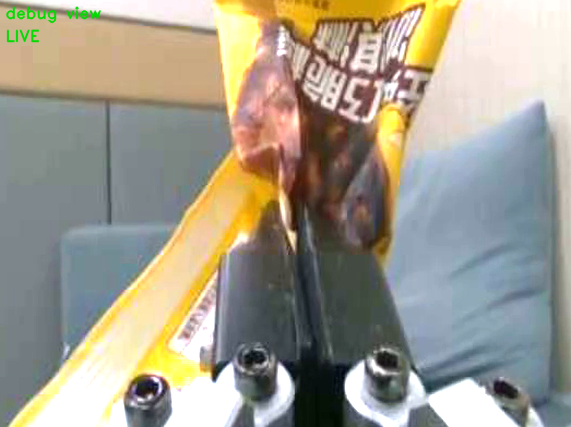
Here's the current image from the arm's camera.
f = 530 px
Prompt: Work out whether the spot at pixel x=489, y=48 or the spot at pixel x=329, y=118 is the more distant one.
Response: The spot at pixel x=489, y=48.

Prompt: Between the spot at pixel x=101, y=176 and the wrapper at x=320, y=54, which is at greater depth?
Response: The spot at pixel x=101, y=176.

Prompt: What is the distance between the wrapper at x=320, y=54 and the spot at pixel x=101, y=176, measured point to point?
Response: 160.4 cm.

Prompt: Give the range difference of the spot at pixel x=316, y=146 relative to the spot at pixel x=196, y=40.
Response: -163.4 cm.

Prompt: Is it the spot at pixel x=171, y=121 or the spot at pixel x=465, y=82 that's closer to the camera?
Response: The spot at pixel x=465, y=82.

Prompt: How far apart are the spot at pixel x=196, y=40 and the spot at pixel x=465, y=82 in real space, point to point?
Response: 94.6 cm.

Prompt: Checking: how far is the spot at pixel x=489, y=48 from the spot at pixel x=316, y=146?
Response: 105.8 cm.

